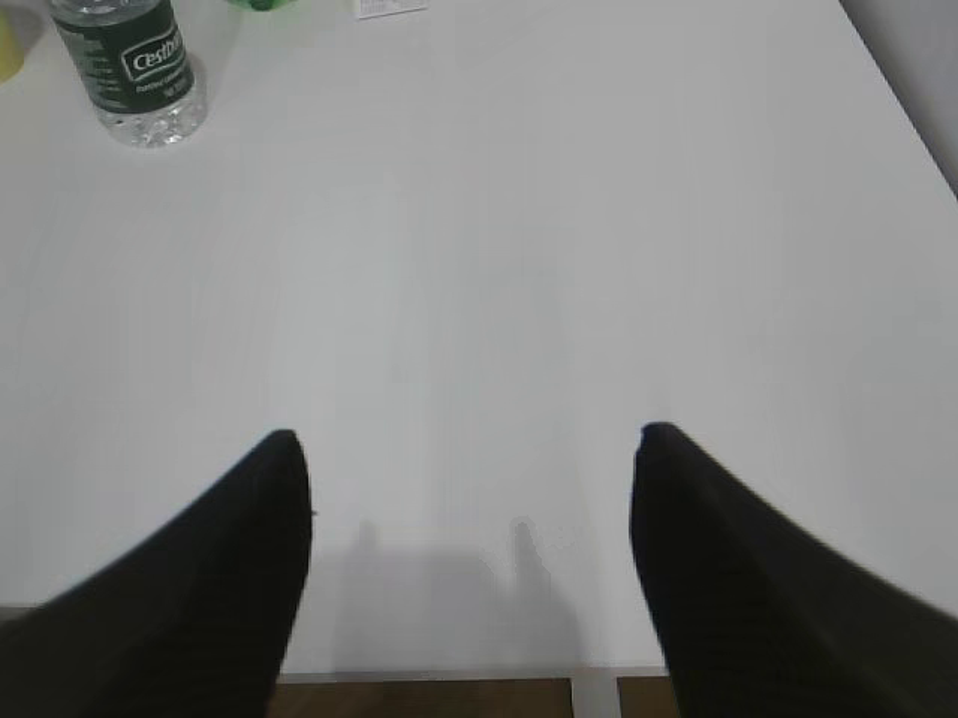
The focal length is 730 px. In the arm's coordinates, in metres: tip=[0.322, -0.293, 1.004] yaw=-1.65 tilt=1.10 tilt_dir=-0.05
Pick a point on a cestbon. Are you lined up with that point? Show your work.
Cestbon: pixel (127, 72)
Where the gripper would land if lowered straight down: (495, 714)
Offset right in the image ~ -0.177 m
Offset up in the image ~ 0.285 m
Image right, in the arm's axes = (cos(yaw), sin(yaw)) = (cos(-1.65), sin(-1.65)) = (-0.079, -0.997)
Image up, in the arm's axes = (-sin(yaw), cos(yaw)) = (0.997, -0.079)
Move = offset right * image right + offset up * image up = -0.177 * (-0.079, -0.997) + 0.285 * (0.997, -0.079) = (0.298, 0.154) m
New position = tip + move = (0.322, -0.293) + (0.298, 0.154) = (0.620, -0.139) m
Distance to move = sqrt(0.298**2 + 0.154**2) = 0.335 m
Lined up (within 0.02 m)? 0.335 >= 0.02, so no
